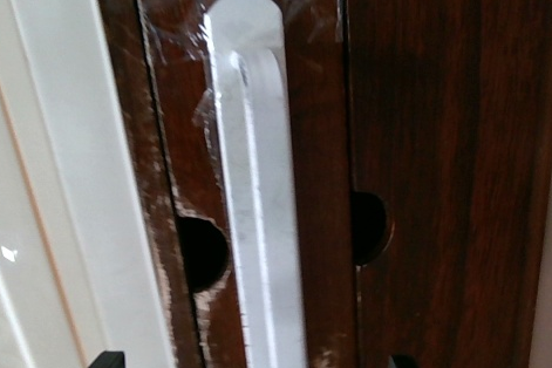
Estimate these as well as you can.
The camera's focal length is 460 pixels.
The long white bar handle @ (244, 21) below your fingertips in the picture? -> No.
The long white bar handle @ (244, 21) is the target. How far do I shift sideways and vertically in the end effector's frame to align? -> It's 0.4 centimeters to the left and 11.5 centimeters up in the gripper's frame.
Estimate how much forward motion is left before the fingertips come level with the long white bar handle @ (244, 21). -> Looks like 3.1 centimeters.
